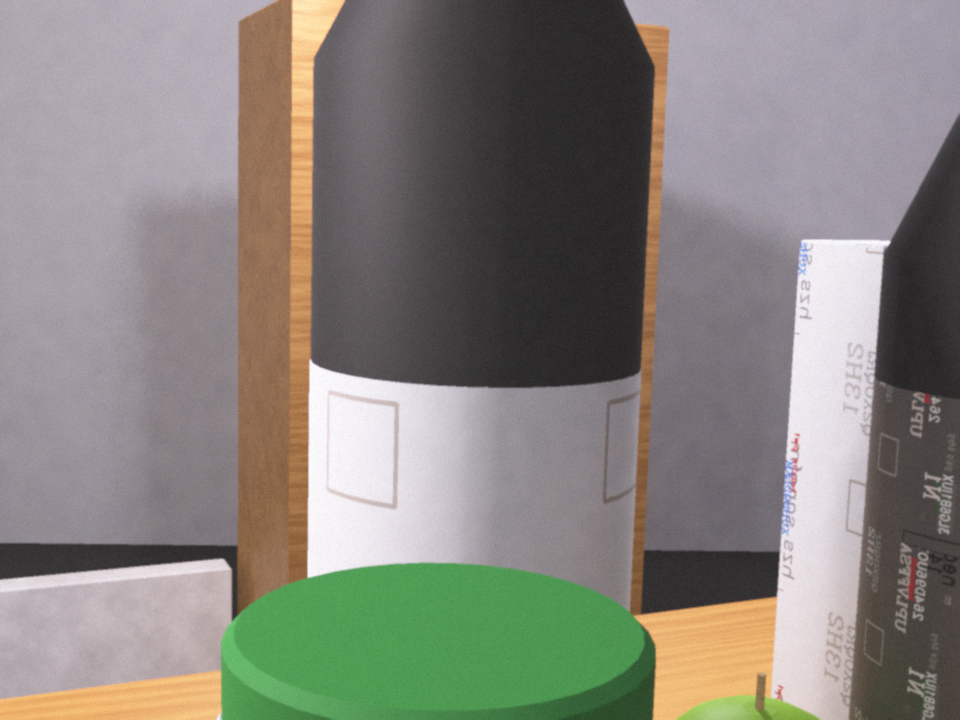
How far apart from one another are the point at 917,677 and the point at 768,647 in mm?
219

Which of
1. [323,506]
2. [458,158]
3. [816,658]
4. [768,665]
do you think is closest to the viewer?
[458,158]

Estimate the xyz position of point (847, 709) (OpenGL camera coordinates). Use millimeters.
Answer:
(132, -125, -433)

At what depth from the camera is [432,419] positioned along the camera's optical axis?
0.927 feet

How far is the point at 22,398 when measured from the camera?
10.348 feet

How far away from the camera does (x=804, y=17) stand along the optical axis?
3132mm

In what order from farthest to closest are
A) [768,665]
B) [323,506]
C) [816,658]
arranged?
[768,665] > [816,658] > [323,506]

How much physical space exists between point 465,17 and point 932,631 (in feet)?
0.67

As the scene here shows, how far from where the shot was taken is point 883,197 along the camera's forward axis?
3209mm

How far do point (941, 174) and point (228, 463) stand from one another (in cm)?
300.2

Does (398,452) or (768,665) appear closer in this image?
(398,452)

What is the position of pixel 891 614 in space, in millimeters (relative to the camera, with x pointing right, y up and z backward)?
(116, -72, -341)

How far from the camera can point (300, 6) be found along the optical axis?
5.506 ft

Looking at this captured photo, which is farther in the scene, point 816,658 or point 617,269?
point 816,658

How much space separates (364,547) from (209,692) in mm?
221

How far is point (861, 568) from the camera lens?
0.36 metres

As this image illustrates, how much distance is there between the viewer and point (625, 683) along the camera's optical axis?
183 mm

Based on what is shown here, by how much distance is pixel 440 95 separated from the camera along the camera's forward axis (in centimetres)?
27.2

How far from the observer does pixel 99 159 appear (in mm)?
3081

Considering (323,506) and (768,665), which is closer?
(323,506)

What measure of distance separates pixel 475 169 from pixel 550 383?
0.173ft

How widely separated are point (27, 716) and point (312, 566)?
0.671 feet

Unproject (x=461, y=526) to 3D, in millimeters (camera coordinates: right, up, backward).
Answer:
(-4, -39, -285)
